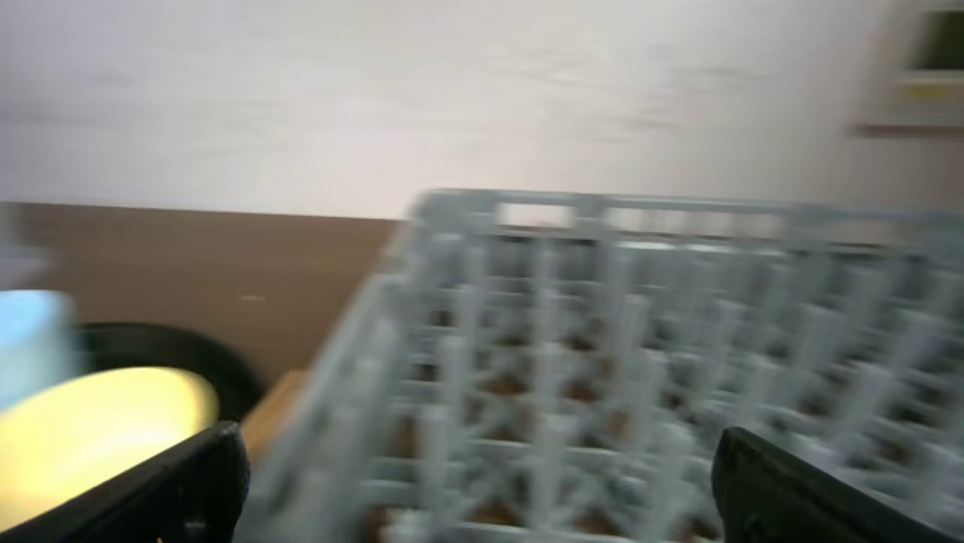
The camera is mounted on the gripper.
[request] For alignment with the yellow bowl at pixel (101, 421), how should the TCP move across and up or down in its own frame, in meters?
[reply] left 0.231 meters and down 0.136 meters
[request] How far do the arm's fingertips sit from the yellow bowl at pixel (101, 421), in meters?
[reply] approx 0.310 meters
